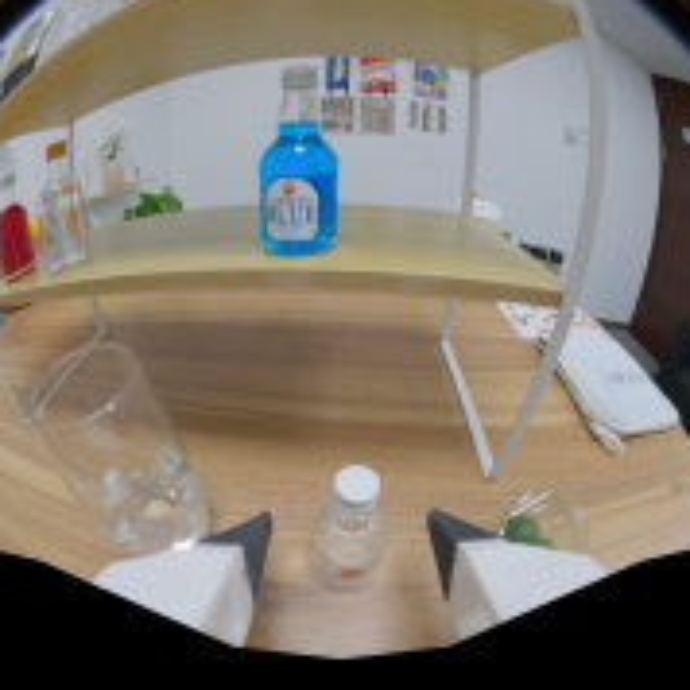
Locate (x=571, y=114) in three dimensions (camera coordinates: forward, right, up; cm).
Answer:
(137.3, 146.6, 151.0)

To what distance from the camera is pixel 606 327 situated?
7.091 feet

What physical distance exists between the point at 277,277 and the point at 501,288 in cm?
10.7

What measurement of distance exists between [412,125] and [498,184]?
0.609m

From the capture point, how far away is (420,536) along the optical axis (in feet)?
0.641

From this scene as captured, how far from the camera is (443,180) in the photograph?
1728mm

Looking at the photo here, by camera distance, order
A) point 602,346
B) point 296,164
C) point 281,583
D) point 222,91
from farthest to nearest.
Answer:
point 222,91 > point 602,346 > point 281,583 > point 296,164

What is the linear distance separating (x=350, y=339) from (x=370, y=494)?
29.3 centimetres

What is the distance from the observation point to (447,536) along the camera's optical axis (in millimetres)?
98

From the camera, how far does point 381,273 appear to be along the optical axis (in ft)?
0.492

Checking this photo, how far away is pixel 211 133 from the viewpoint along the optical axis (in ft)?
5.215

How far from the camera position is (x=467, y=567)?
7.8 cm

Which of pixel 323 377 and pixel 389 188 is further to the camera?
pixel 389 188

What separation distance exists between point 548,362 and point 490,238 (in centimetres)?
11.2

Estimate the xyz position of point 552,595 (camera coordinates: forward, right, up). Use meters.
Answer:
(0.050, 0.049, -0.058)

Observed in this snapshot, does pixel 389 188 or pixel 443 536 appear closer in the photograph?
pixel 443 536

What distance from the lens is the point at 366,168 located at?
171.8 cm

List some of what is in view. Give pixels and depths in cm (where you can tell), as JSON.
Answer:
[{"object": "small clear dish", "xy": [536, 525]}, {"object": "white cap", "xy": [358, 486], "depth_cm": 12.2}, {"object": "silver cap", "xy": [300, 79], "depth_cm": 12.3}, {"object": "white folded cloth", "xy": [610, 385], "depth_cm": 30.5}, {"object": "wooden table", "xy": [315, 385], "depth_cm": 32.8}, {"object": "tall clear glass", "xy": [118, 447]}]
